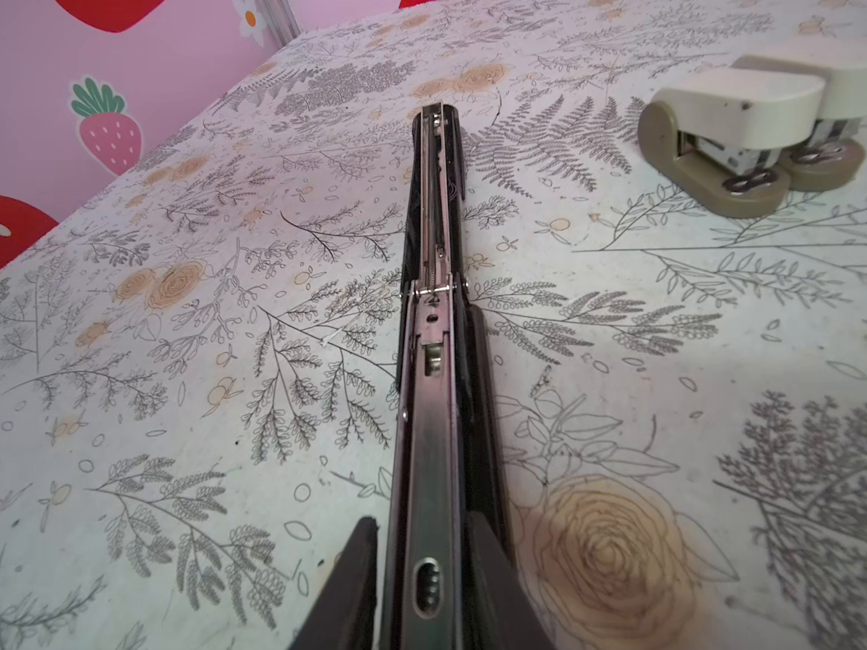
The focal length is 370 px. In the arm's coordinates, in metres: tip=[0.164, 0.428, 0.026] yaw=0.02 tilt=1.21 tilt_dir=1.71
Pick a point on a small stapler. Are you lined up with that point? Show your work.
Small stapler: pixel (718, 123)
Going straight down, the gripper lands at: (416, 537)
Error right in the picture ≈ 0.121 m
Error up in the picture ≈ 0.120 m
Picture right, in the arm's axes = (cos(yaw), sin(yaw)) = (cos(0.02), sin(0.02)) = (1.000, 0.020)
Picture up, in the arm's axes = (-sin(yaw), cos(yaw)) = (-0.020, 1.000)
Move = error right × picture right + error up × picture up = 0.121 × (1.000, 0.020) + 0.120 × (-0.020, 1.000) = (0.119, 0.122) m
Goal = tip + move = (0.164, 0.428) + (0.119, 0.122) = (0.283, 0.550) m
Length of the move = √(0.119² + 0.122²) = 0.170 m
Lined up (within 0.02 m)? 0.170 ≥ 0.02, so no
